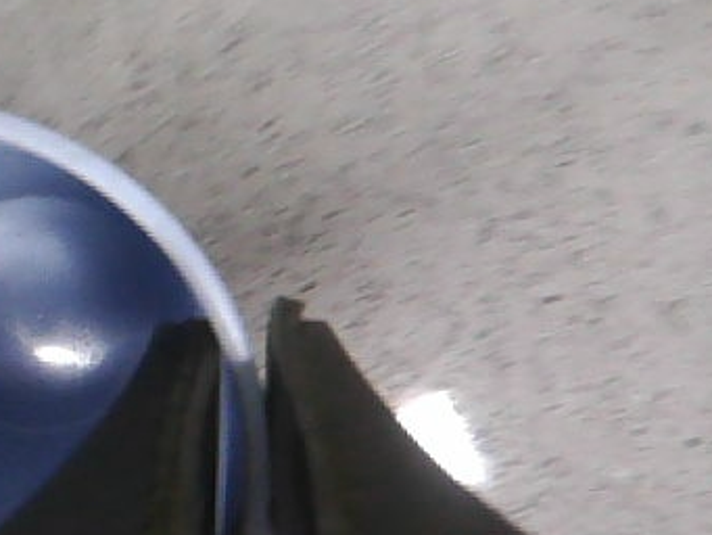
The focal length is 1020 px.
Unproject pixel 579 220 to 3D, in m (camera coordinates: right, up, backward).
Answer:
(0.059, 0.013, -0.282)

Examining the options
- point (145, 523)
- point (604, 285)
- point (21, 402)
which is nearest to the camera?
point (145, 523)

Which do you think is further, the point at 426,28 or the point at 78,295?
the point at 426,28

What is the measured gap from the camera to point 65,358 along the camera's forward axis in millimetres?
202

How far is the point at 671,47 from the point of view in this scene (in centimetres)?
28.9

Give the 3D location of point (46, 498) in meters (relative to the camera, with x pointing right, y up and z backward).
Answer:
(-0.024, -0.018, -0.081)

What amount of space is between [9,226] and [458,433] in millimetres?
132

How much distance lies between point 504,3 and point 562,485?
128 mm

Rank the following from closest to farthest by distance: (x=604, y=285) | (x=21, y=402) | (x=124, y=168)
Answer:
(x=21, y=402) → (x=124, y=168) → (x=604, y=285)

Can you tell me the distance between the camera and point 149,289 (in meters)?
0.203

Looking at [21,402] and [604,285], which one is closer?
[21,402]

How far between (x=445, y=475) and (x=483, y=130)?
0.199m

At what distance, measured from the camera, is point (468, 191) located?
27.7cm

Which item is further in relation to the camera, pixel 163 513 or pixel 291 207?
pixel 291 207

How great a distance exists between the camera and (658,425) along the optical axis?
0.934ft

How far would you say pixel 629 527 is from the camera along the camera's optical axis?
28.2 cm

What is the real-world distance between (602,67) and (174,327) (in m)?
0.199

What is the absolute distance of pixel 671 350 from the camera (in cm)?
28.6

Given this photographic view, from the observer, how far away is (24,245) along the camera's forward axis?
0.197m

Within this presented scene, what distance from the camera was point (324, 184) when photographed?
269 millimetres

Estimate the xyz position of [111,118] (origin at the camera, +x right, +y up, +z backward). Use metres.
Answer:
(-0.063, 0.038, -0.259)

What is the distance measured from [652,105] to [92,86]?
0.495 feet
